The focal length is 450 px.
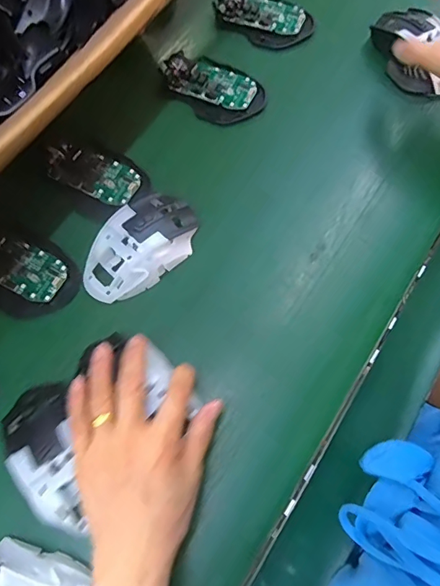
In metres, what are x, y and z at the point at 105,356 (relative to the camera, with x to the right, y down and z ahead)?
(-0.089, 0.049, 0.351)

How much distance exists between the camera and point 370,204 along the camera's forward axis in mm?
435

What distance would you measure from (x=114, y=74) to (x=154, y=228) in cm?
20.2

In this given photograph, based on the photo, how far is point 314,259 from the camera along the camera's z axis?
0.413 metres

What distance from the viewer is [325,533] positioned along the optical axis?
336mm

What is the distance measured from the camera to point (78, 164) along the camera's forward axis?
1.483 ft

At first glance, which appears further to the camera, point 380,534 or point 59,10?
point 59,10

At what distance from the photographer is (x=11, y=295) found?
0.406 meters

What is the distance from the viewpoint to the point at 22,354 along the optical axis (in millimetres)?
386

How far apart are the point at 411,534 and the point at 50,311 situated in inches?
12.58

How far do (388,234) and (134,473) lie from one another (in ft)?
1.035

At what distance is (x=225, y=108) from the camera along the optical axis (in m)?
0.476

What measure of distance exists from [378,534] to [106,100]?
45.3 centimetres

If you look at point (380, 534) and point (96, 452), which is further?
point (96, 452)

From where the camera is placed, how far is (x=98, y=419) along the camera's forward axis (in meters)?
0.318

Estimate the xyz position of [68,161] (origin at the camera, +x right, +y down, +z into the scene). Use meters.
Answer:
(-0.149, -0.129, 0.448)

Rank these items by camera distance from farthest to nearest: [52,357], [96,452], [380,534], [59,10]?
1. [59,10]
2. [52,357]
3. [96,452]
4. [380,534]

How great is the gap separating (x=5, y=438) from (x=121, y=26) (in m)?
0.349

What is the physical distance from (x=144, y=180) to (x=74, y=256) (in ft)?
0.332

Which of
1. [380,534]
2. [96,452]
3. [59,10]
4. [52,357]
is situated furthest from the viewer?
[59,10]

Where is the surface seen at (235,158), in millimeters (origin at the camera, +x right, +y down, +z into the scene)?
(16, -138, 466)

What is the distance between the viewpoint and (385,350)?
386 millimetres

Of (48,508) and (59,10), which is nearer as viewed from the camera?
(48,508)
